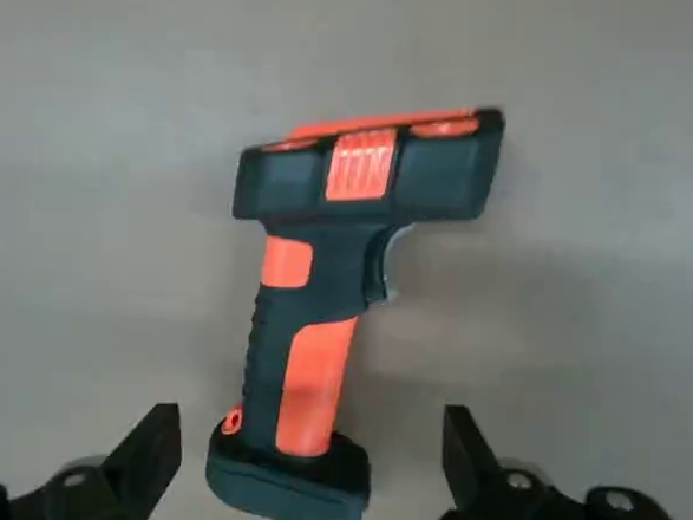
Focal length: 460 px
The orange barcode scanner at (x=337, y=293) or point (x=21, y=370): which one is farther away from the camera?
Point (x=21, y=370)
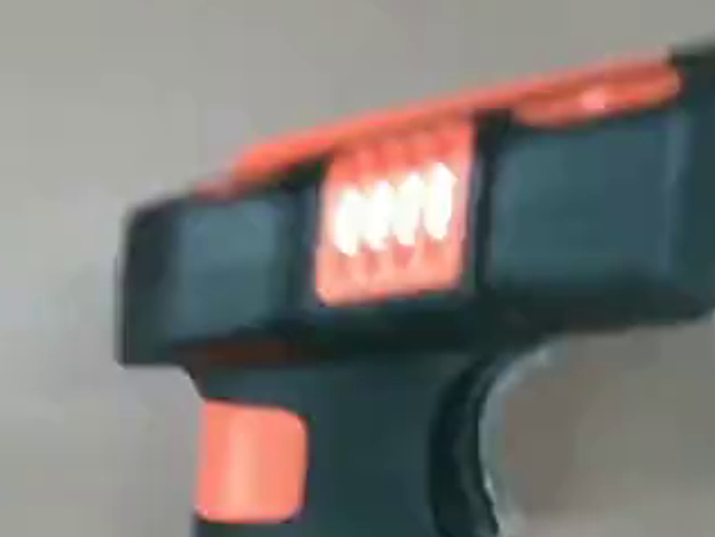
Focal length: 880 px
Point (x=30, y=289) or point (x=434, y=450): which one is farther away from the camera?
Point (x=30, y=289)
